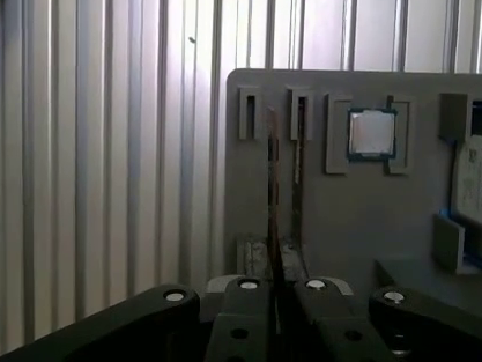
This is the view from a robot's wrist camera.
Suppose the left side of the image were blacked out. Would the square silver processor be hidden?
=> no
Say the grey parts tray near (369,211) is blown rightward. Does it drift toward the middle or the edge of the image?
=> the edge
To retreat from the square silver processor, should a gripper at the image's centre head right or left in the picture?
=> left
